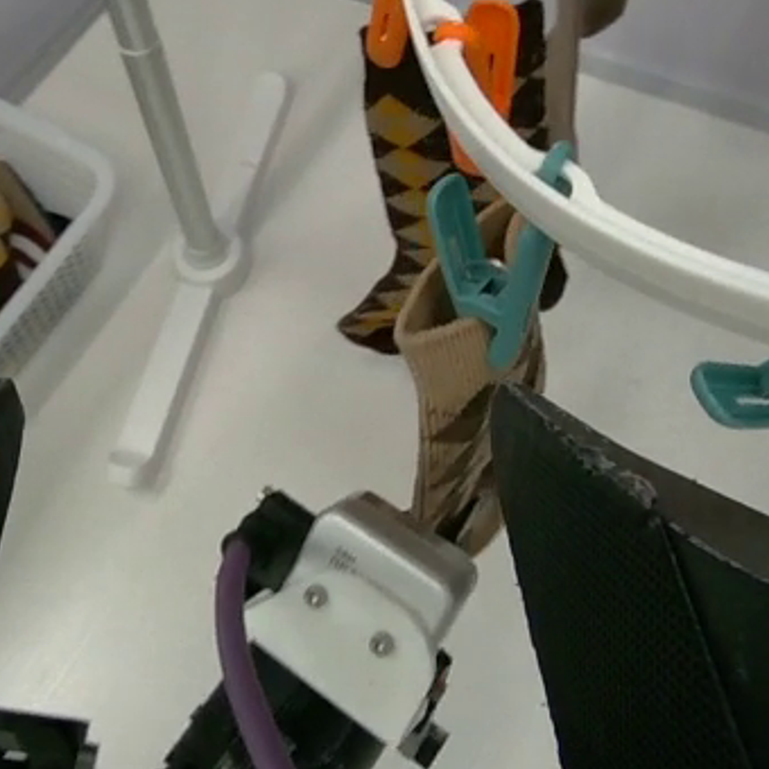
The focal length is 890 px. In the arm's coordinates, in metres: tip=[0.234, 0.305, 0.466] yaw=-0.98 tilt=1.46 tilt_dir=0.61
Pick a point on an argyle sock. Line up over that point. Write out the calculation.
Argyle sock: pixel (442, 344)
Going straight down, the gripper lands at: (384, 727)
Offset right in the picture: about 0.038 m
Offset up in the picture: about 0.055 m
Picture right, in the arm's axes = (cos(yaw), sin(yaw)) = (cos(-0.98), sin(-0.98)) = (0.557, -0.830)
Picture up, in the arm's axes = (-sin(yaw), cos(yaw)) = (0.830, 0.557)
Move = offset right * picture right + offset up * picture up = 0.038 * (0.557, -0.830) + 0.055 * (0.830, 0.557) = (0.067, -0.001) m
Target = tip + move = (0.234, 0.305) + (0.067, -0.001) = (0.301, 0.304) m
Distance to move = sqrt(0.067^2 + (-0.001)^2) = 0.067 m
Already lined up (within 0.02 m)? 0.067 >= 0.02, so no
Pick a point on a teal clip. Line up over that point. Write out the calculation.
Teal clip: pixel (491, 290)
Going straight down, the gripper lands at: (384, 727)
Offset right in the picture: about 0.052 m
Offset up in the picture: about 0.063 m
Picture right, in the arm's axes = (cos(yaw), sin(yaw)) = (cos(-0.98), sin(-0.98)) = (0.557, -0.830)
Picture up, in the arm's axes = (-sin(yaw), cos(yaw)) = (0.830, 0.557)
Move = offset right * picture right + offset up * picture up = 0.052 * (0.557, -0.830) + 0.063 * (0.830, 0.557) = (0.081, -0.008) m
Target = tip + move = (0.234, 0.305) + (0.081, -0.008) = (0.315, 0.297) m
Distance to move = sqrt(0.081^2 + (-0.008)^2) = 0.081 m
Already lined up (within 0.02 m)? 0.081 >= 0.02, so no
